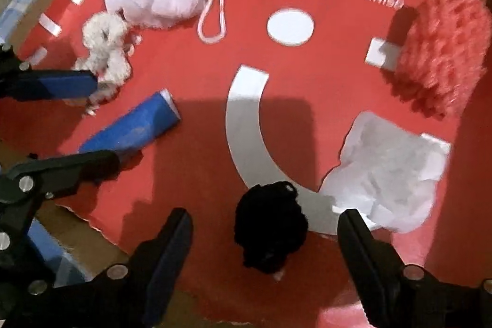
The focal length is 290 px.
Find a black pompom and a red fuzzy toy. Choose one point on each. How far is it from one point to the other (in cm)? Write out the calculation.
Black pompom: pixel (269, 221), depth ≈ 12.2 cm
Red fuzzy toy: pixel (439, 69), depth ≈ 12.4 cm
Gap in the image plane ≈ 11.1 cm
Depth gap = 12.4 − 12.2 = 0.2 cm
Distance = √(gap in the image plane² + depth gap²) = √(11.1² + 0.2²) = 11.1 cm
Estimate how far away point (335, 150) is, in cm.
15.7
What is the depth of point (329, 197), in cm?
14.7
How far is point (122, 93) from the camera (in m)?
0.195
